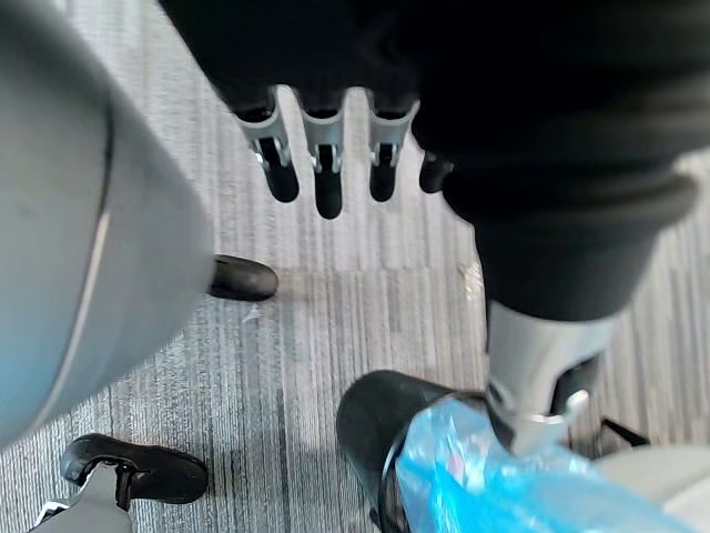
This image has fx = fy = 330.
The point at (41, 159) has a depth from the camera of eight centimetres.
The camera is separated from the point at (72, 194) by nine centimetres.
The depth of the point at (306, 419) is fifty-six centimetres.
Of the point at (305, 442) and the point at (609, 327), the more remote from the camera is the point at (305, 442).
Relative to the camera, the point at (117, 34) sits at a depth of forty-nine centimetres.
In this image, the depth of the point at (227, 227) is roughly fifty-three centimetres.
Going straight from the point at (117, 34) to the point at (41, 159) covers sixty centimetres.
